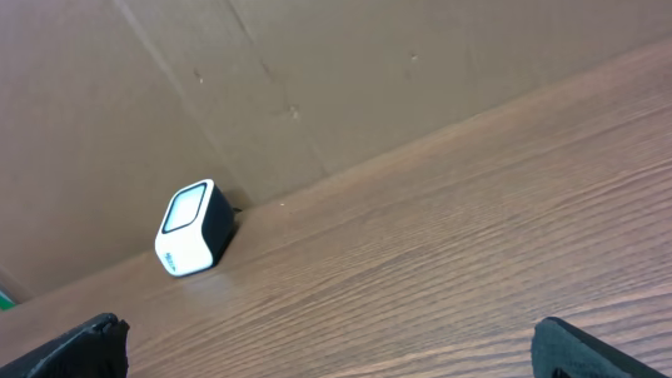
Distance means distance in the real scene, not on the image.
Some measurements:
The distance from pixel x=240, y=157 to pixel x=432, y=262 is 39.8 cm.
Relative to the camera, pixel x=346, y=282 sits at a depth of 41.2 cm.
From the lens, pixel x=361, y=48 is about 55.5 cm away.
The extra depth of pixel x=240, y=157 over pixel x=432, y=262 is 29.0 cm.
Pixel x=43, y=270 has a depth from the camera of 87.2 cm.
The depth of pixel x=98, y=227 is 78.3 cm.
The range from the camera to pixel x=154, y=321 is 53.5 cm.
